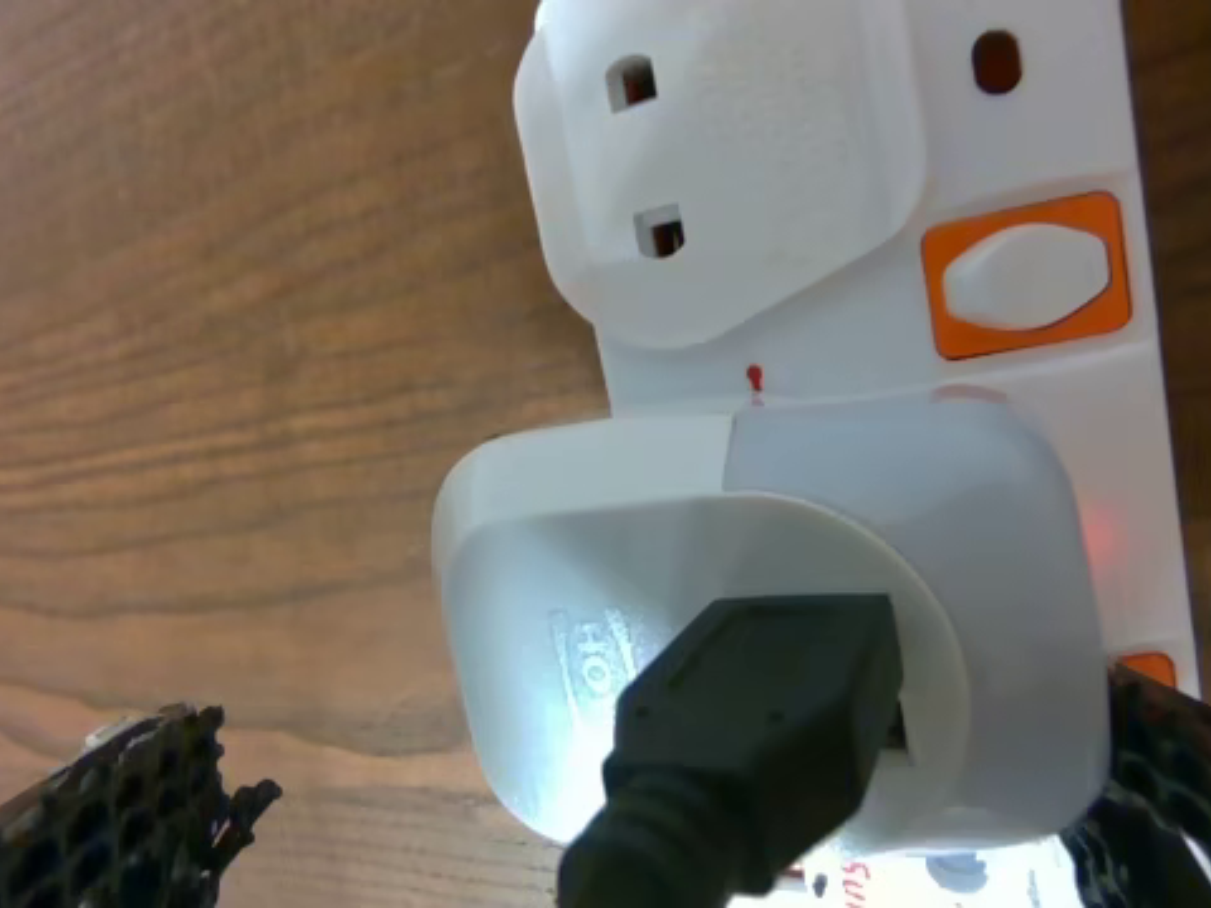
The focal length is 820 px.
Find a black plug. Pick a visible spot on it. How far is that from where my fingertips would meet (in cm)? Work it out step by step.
Where the fingertips would meet: at (593, 751), depth ≈ 9.5 cm
Black plug: at (758, 715), depth ≈ 5.1 cm
Forward = object depth − fingertip depth = 5.1 − 9.5 = -4.4 cm
Right of the fingertips ≈ 1.0 cm
Down from the fingertips ≈ -1.8 cm
Straight-line distance = √(forward² + right² + down²) = √((-4.4)² + 1.0² + (-1.8)²) = 4.9 cm
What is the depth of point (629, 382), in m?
0.110
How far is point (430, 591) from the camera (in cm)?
16.6
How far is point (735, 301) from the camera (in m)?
0.099
